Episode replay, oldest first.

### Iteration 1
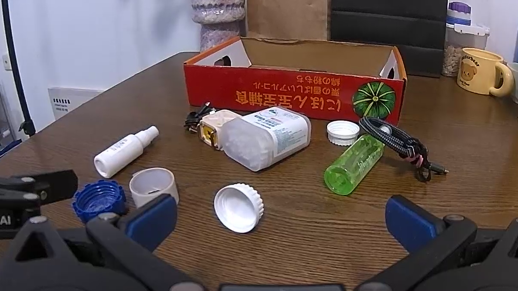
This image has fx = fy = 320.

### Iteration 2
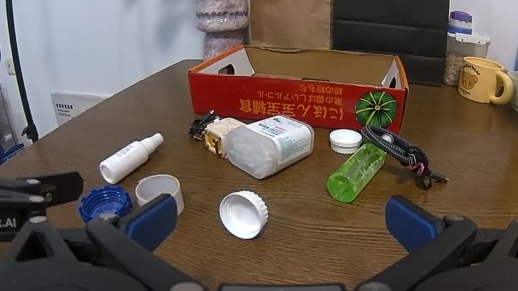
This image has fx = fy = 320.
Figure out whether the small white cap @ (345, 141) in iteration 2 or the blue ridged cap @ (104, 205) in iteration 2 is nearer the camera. The blue ridged cap.
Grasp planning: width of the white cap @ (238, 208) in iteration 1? 4 cm.
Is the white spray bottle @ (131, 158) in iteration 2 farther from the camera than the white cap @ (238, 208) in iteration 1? Yes.
